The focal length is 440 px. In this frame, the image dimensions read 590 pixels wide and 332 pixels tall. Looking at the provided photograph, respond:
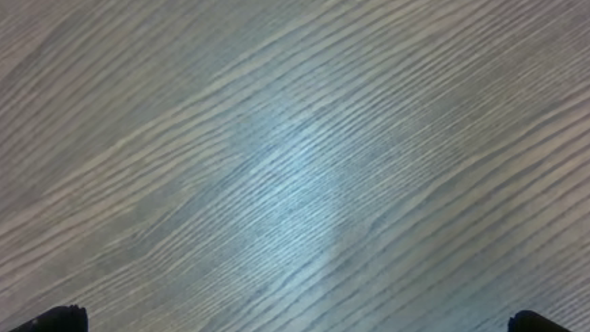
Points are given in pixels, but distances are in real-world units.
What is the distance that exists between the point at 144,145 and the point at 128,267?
100 mm

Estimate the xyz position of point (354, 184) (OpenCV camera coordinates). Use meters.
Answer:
(0.046, 0.014, 0.335)

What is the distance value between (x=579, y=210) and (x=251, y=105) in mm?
255

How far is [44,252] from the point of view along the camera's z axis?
36.8cm

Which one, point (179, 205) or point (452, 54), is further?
point (179, 205)

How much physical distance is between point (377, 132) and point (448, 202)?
0.242 feet

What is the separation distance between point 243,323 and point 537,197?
239 mm

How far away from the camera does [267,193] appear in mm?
344

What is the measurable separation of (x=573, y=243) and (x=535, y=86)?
11.7 centimetres

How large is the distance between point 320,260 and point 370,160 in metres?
0.085

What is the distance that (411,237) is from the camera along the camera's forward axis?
0.326 m

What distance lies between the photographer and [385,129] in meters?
0.335

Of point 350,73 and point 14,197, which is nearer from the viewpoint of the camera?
point 350,73

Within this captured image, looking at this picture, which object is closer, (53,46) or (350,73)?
(350,73)

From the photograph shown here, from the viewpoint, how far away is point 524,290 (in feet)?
1.023

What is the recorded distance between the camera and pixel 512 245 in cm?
31.5

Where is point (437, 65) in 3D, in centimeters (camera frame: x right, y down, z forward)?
(10.8, -7.6, 33.3)

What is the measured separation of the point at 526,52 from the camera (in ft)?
1.064

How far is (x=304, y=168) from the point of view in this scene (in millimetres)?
342

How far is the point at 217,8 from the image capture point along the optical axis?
1.188 ft

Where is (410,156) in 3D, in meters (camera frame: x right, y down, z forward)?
(0.087, -0.007, 0.331)
